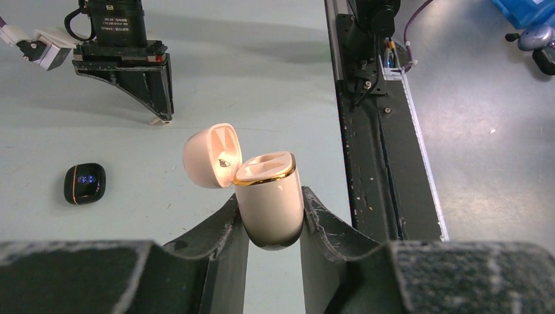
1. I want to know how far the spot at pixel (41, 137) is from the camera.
39.0cm
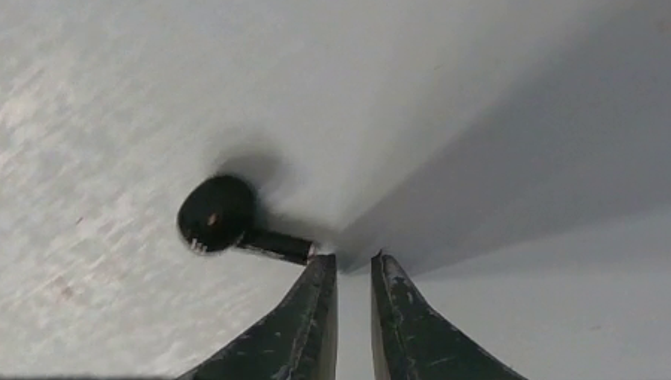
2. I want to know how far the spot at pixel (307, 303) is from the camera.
10.8cm
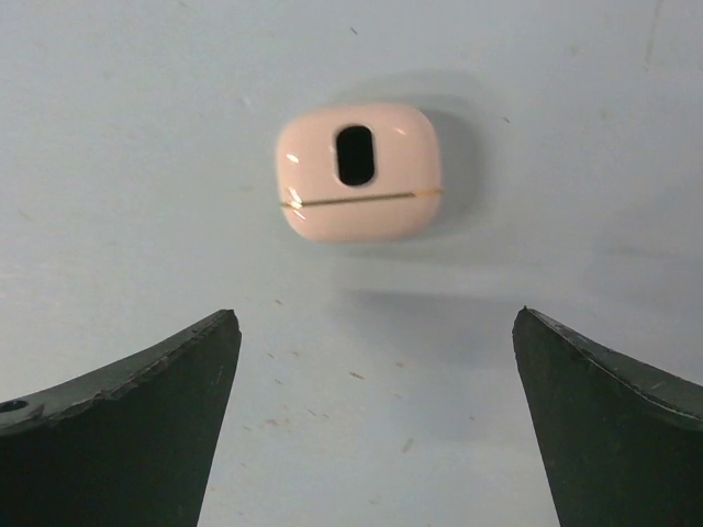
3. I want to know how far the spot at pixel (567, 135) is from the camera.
16.2cm
